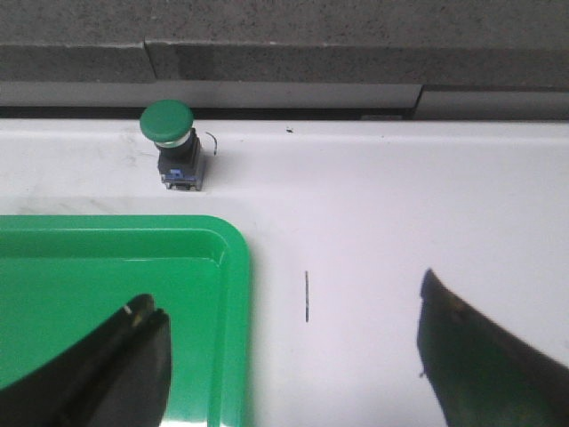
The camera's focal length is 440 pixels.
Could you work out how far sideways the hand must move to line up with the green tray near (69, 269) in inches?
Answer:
Approximately 6.5 inches left.
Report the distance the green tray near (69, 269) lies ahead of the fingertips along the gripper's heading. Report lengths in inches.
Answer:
Roughly 7.7 inches ahead of the tips.
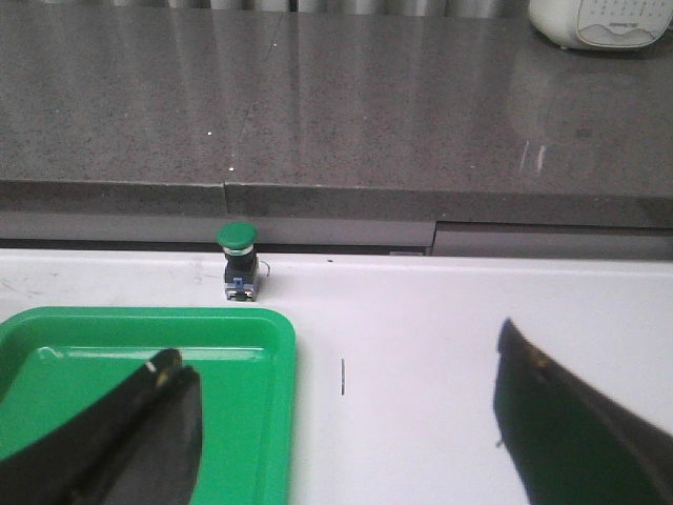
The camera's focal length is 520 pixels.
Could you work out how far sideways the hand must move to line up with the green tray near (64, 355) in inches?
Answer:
Approximately 9.7 inches left.
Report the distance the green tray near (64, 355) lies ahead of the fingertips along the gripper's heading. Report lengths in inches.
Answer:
Roughly 11.9 inches ahead of the tips.
